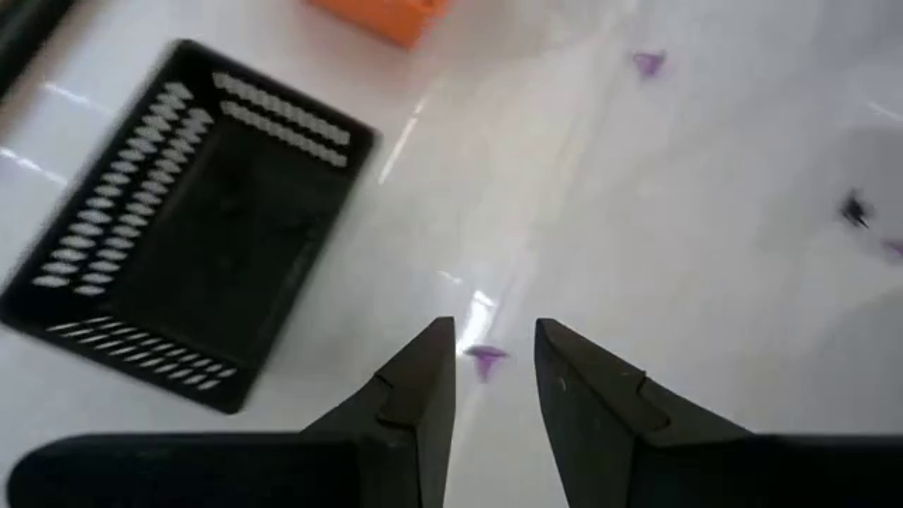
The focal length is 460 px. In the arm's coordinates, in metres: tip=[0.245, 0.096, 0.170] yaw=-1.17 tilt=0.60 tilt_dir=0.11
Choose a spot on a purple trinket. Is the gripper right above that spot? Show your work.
Purple trinket: at (484, 359)
Going straight down, the gripper lands at: (419, 352)
Error right in the image ≈ 0.041 m
Error up in the image ≈ -0.004 m
Image right, in the arm's axes = (cos(yaw), sin(yaw)) = (cos(-1.17), sin(-1.17)) = (0.390, -0.921)
Image up, in the arm's axes = (-sin(yaw), cos(yaw)) = (0.921, 0.390)
Move = error right · image right + error up · image up = 0.041 · (0.390, -0.921) + (-0.004) · (0.921, 0.390) = (0.012, -0.039) m
Goal = tip + move = (0.245, 0.096) + (0.012, -0.039) = (0.257, 0.057) m
Distance to move = √(0.012² + (-0.039)²) = 0.041 m
Lined up (within 0.02 m)? 0.041 ≥ 0.02, so no
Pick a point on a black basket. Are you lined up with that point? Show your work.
Black basket: at (98, 254)
Going straight down, the gripper lands at: (419, 352)
Error right in the image ≈ -0.167 m
Error up in the image ≈ 0.047 m
Image right, in the arm's axes = (cos(yaw), sin(yaw)) = (cos(-1.17), sin(-1.17)) = (0.390, -0.921)
Image up, in the arm's axes = (-sin(yaw), cos(yaw)) = (0.921, 0.390)
Move = error right · image right + error up · image up = -0.167 · (0.390, -0.921) + 0.047 · (0.921, 0.390) = (-0.022, 0.172) m
Goal = tip + move = (0.245, 0.096) + (-0.022, 0.172) = (0.223, 0.268) m
Distance to move = √((-0.022)² + 0.172²) = 0.173 m
Lined up (within 0.02 m)? 0.173 ≥ 0.02, so no
